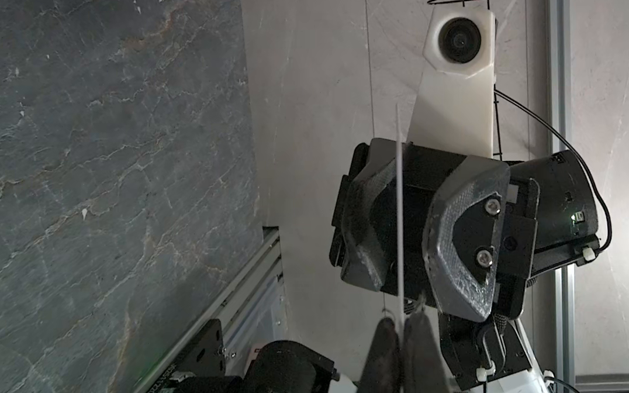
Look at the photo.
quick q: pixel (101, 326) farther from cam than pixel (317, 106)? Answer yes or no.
no

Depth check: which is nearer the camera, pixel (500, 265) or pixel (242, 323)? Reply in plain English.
It's pixel (500, 265).

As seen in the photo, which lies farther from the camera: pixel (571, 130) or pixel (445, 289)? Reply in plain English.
Pixel (571, 130) is further away.

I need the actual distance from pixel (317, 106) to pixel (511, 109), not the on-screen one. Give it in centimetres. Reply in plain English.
Best guess: 31.7 centimetres.

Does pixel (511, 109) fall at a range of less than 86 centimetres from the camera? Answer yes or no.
yes

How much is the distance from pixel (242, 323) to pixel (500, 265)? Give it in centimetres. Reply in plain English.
My estimate is 46.5 centimetres.

